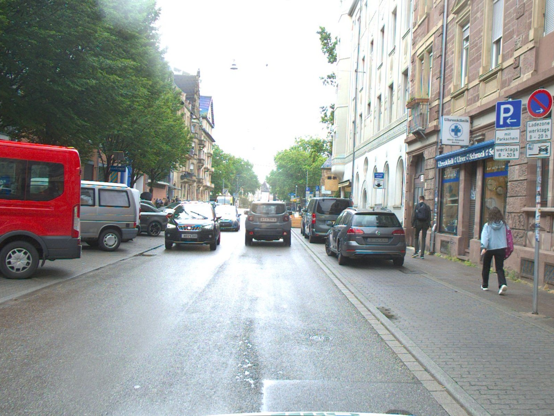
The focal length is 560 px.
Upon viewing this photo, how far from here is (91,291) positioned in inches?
385

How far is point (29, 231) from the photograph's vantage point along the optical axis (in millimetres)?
10539

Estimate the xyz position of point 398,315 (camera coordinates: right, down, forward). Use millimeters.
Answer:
(1751, 1474, 8026)

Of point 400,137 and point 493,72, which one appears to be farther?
point 400,137

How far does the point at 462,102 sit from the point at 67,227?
12.2 metres

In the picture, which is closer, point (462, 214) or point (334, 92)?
point (462, 214)

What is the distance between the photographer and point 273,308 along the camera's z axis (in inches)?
327

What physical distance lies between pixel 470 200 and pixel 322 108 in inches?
1799

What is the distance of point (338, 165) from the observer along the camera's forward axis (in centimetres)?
4370

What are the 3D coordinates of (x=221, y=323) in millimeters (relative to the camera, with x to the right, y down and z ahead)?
(-716, 1421, 7231)

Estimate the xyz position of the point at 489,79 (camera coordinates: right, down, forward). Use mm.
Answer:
(5810, -3350, 15174)

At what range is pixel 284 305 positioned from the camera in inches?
344

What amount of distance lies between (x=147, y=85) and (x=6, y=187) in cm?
1249

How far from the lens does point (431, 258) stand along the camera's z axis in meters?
17.4

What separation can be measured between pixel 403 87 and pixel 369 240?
13.5 metres

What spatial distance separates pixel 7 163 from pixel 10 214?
89 centimetres

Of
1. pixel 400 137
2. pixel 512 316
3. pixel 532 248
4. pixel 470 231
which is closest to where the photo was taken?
pixel 512 316

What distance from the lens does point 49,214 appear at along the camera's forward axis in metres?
10.7

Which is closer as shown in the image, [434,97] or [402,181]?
[434,97]

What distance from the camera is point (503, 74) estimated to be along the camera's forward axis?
14.2m

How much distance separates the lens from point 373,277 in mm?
12375

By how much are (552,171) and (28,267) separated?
10435 mm

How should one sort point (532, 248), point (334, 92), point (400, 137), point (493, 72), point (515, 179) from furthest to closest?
point (334, 92) > point (400, 137) > point (493, 72) > point (515, 179) > point (532, 248)
